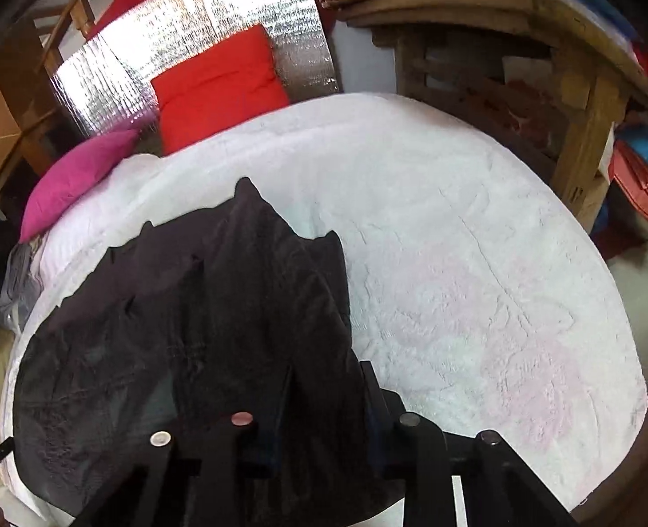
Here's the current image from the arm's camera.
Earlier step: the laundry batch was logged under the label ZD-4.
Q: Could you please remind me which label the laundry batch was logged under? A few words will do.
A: Label ZD-4
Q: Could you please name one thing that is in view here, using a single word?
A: Cushion
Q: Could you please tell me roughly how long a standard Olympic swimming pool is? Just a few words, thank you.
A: 50 metres long
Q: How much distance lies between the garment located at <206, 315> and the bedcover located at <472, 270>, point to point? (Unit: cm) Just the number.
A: 20.1
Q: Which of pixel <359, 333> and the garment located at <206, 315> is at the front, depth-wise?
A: garment located at <206, 315>
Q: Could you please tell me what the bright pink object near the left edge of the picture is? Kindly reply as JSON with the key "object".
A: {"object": "pillow"}
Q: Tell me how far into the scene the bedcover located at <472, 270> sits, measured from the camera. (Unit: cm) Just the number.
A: 19.9
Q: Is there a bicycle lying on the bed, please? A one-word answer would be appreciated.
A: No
